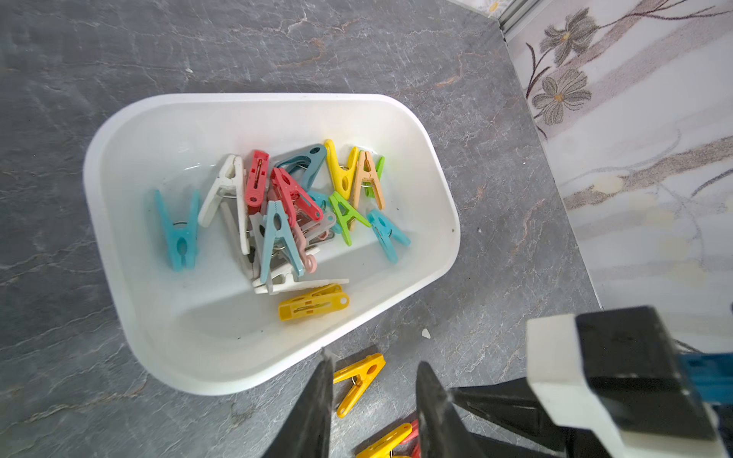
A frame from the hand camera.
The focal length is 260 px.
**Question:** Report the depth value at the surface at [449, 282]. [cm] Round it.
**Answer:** About 31 centimeters

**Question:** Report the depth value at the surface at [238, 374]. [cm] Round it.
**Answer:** About 14 centimeters

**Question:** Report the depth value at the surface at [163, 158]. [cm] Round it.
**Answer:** About 18 centimeters

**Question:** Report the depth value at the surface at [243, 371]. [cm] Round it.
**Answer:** About 14 centimeters

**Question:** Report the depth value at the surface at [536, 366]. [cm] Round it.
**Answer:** About 10 centimeters

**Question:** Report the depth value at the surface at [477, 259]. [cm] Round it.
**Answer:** About 35 centimeters

